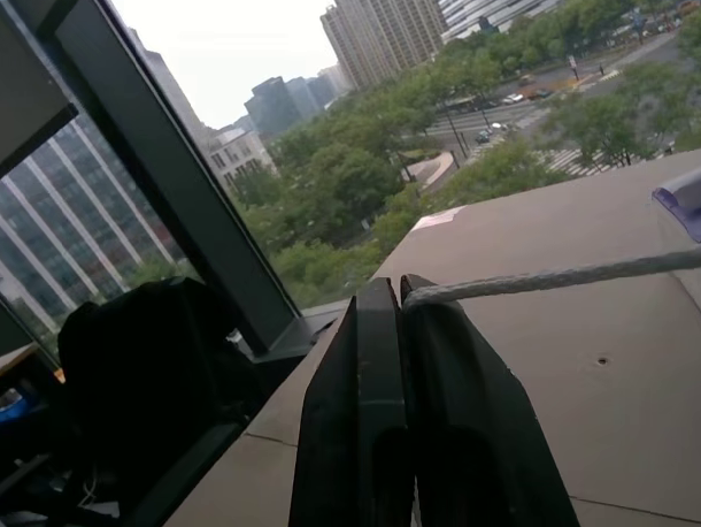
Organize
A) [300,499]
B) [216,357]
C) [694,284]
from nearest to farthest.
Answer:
[300,499], [694,284], [216,357]

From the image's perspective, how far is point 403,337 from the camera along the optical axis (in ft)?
0.249

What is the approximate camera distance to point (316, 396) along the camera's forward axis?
0.221 ft

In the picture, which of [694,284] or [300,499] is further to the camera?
[694,284]

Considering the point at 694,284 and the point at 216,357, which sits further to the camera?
the point at 216,357

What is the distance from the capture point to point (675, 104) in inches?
32.01

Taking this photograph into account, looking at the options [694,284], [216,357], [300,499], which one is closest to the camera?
[300,499]

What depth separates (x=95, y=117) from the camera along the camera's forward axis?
3.382 ft

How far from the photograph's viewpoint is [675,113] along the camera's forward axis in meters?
0.815

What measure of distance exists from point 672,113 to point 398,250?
0.591 metres

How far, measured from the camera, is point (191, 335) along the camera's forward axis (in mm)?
852

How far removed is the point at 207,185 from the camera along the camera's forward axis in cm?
119.2

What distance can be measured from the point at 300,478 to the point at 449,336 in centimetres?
3.0

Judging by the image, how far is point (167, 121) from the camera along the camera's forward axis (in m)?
1.136

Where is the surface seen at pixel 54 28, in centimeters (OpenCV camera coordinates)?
(-66.9, -53.3, 101.8)

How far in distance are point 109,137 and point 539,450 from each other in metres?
1.163

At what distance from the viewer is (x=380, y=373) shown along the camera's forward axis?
0.067m

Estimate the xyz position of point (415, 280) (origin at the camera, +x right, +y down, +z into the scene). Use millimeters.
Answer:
(13, 3, 94)

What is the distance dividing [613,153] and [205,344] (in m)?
0.881

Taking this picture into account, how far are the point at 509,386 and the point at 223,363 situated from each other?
884 mm

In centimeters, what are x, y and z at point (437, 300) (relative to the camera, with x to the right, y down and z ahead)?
(1.5, 0.6, 7.9)
